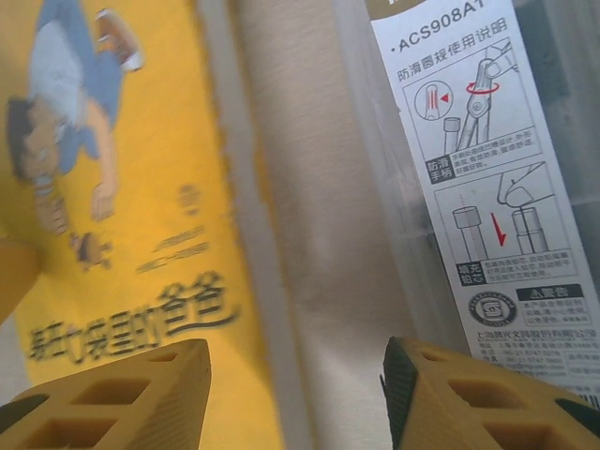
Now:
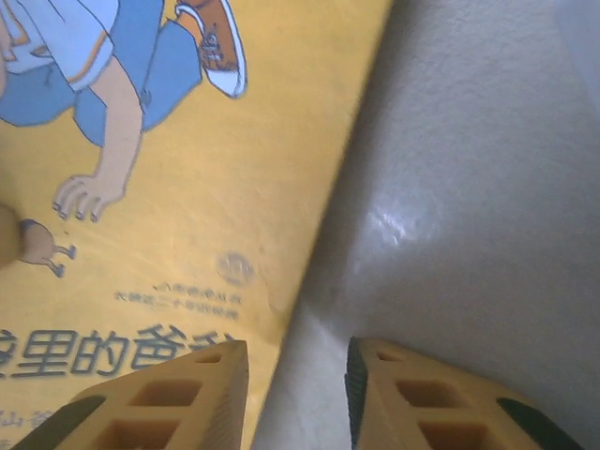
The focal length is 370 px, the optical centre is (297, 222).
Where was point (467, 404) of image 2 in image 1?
on the gripper
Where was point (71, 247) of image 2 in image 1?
moved
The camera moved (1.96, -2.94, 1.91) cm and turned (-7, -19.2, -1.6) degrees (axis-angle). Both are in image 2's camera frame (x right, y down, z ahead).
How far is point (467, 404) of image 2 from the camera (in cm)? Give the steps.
Match in image 1: it moves with the camera, so can't triangulate
Depth by eye ≈ 6.2 cm
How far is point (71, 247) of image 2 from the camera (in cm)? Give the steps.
Match in image 1: it moved, so can't triangulate
Depth by eye ≈ 9.7 cm
